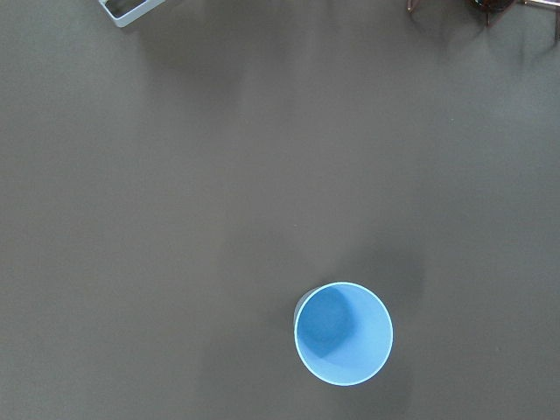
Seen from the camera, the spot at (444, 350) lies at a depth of 39.9cm.
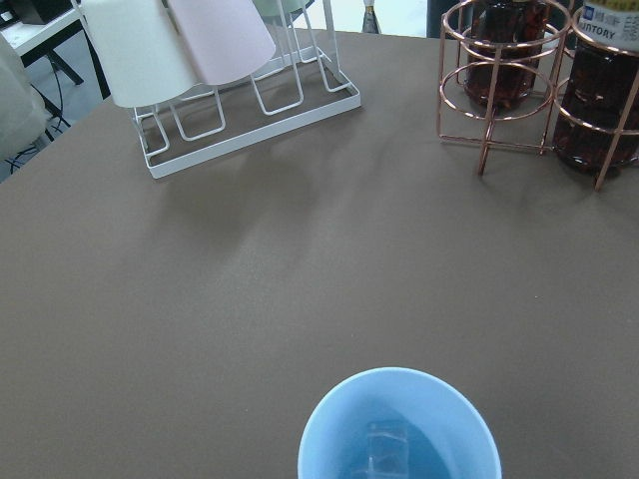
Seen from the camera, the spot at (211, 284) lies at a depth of 35.7cm.
